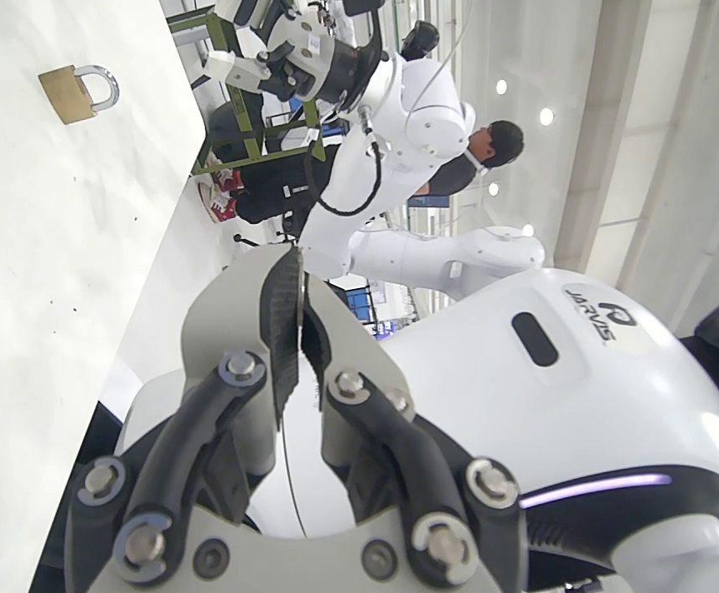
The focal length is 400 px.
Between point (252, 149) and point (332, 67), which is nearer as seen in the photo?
point (332, 67)

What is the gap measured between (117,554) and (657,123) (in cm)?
455.4

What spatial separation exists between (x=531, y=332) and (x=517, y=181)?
5.415m

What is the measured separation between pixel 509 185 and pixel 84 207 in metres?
5.727

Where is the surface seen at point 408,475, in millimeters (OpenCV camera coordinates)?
(9, 32, 73)

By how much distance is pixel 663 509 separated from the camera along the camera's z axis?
332 mm

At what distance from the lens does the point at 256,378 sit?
8.5cm

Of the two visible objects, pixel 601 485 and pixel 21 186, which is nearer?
pixel 21 186

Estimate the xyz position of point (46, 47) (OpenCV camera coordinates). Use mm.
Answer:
(-279, -225, 304)

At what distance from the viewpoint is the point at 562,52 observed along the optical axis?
13.358 ft

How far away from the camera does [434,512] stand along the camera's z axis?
6.7cm

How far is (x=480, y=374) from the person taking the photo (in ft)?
1.344

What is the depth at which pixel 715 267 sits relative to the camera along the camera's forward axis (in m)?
3.338

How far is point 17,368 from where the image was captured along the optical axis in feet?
0.795

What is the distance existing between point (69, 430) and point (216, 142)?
1.946 meters

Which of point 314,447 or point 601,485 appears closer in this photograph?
point 601,485

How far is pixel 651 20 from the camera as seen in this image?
292.2cm

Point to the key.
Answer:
(301, 314)
